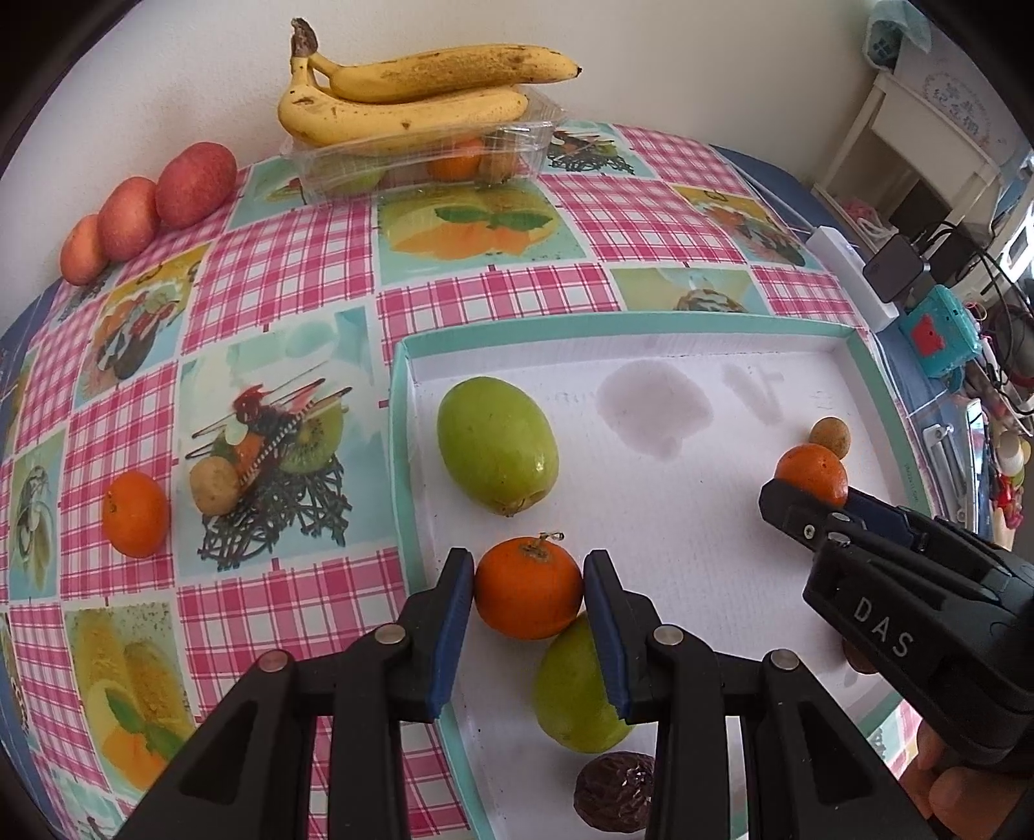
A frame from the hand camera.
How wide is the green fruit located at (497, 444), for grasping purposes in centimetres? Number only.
3.7
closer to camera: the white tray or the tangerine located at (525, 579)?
tangerine
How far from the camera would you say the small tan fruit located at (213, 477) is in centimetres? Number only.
12.2
